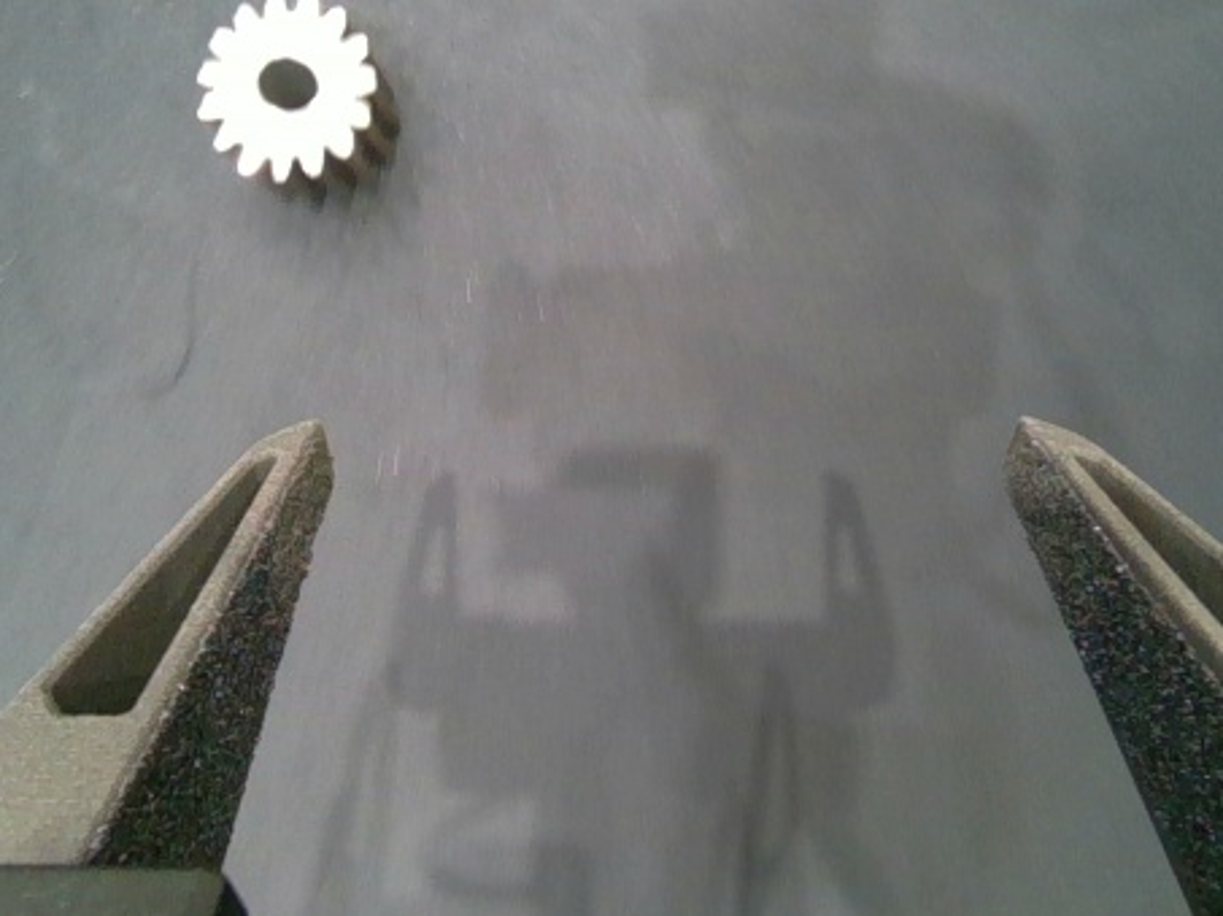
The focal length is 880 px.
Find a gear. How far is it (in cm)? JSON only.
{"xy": [295, 106], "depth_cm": 21.6}
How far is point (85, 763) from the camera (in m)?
0.072
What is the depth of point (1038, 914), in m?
0.230
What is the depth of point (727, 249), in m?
0.228
